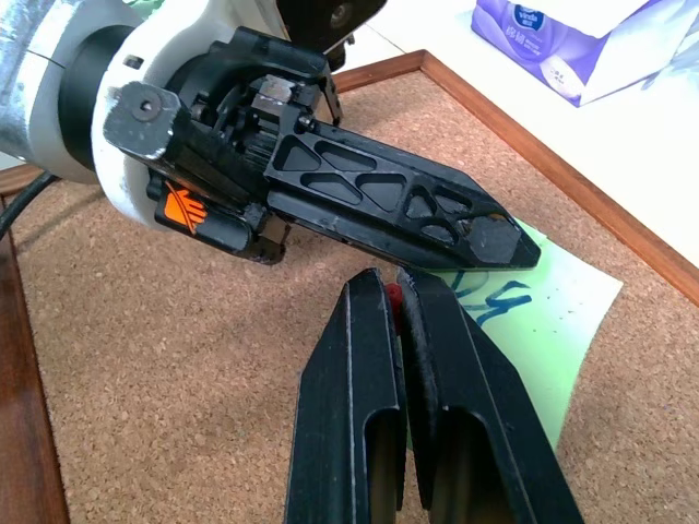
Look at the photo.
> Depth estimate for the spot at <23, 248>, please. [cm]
~19.9 centimeters
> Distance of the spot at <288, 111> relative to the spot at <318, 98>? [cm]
~1.1 centimeters
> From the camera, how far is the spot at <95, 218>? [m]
~0.211 meters
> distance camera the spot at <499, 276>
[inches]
~4.6 inches
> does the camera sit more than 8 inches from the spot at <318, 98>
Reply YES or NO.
NO
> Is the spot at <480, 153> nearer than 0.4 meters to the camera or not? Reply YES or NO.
YES
